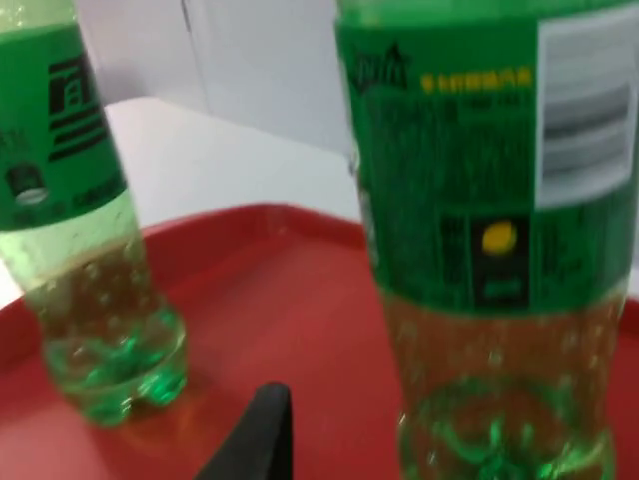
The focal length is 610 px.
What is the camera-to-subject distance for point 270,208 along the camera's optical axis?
0.40 metres

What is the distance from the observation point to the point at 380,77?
11.3cm

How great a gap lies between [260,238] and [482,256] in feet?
0.91

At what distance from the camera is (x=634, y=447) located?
204 mm

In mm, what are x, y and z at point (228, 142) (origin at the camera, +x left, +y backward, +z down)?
(97, -657, -124)

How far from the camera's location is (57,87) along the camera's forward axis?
200 mm

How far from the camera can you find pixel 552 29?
0.10 m

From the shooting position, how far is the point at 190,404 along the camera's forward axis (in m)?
0.26

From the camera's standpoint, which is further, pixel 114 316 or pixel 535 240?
pixel 114 316

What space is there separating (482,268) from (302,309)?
197mm

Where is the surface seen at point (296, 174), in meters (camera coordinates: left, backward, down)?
(0.019, -0.528, -0.072)

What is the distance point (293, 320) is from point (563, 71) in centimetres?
22.1

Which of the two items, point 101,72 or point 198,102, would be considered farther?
point 101,72

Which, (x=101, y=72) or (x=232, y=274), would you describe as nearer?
(x=232, y=274)

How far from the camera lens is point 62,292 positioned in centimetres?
23.0

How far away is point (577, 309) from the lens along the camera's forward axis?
0.439 ft

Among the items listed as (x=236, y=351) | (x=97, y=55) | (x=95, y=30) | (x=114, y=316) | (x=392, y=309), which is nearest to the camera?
(x=392, y=309)

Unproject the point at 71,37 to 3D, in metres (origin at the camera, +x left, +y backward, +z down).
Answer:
(0.081, -0.203, -0.073)

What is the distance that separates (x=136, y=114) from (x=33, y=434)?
2.206 feet

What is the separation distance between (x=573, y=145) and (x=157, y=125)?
733 millimetres

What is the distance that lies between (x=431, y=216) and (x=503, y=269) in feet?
0.06

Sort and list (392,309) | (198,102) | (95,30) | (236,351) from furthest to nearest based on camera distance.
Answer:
1. (95,30)
2. (198,102)
3. (236,351)
4. (392,309)

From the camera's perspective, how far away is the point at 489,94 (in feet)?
0.34
